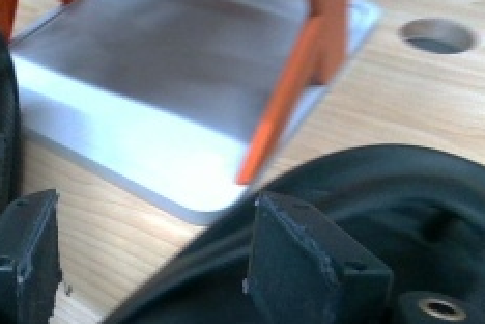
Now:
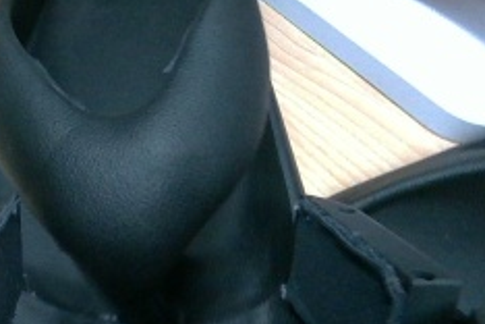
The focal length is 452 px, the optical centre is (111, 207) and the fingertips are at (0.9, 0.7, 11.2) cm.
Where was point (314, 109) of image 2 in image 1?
[92, 238]
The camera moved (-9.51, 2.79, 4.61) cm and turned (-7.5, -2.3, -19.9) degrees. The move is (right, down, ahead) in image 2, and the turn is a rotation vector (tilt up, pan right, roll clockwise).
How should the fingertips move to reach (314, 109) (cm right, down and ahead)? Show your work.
Match in image 1: (92, 238)
Lens distortion: small
Without the rotation = (92, 238) rotated by (7.5, 2.3, 19.9) degrees = (111, 175)
Disparity in x = 111 - 314 = -203 px
Pixels from centre = 111 - 111 = 0 px
Depth = (focal length * move right - pixels from centre * move ahead) / disparity = (452 * (-9.51) - 0 * 4.61) / (-203) = (-4298.52 - 0) / (-203) = -4298.52 / (-203) = 21.2 cm
Right of the camera = (x - centre x) * depth / focal length = (314 - 111) * 21.2 / 452 = 9.5 cm
Down from the camera = (y - centre y) * depth / focal length = (109 - 207) * 21.2 / 452 = -4.6 cm
Offset = (right, down, depth) - fingertips = (9.5, -4.6, 21.2) - (0.9, 0.7, 11.2) = (8.6, -5.3, 10.0) cm
Between the fingers? no
